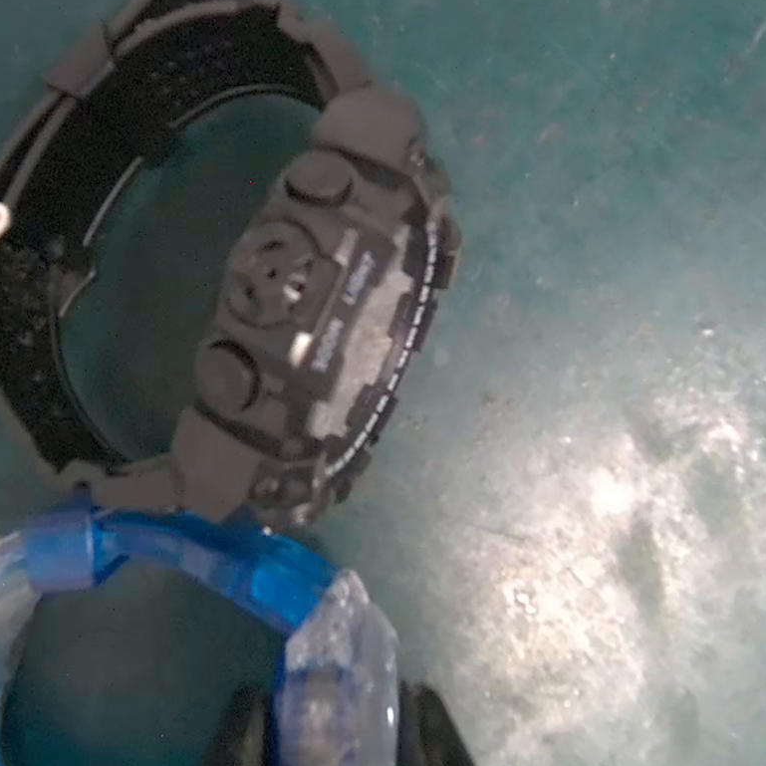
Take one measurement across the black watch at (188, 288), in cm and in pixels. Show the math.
Actual size ≈ 6.8 cm
Edges: (25, 437), (403, 94)
Size in the image = √((403 − 25)² + (437 − 94)²) = 510 px
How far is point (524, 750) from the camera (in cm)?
11.6
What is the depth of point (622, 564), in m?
0.118
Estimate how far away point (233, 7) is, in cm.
9.6
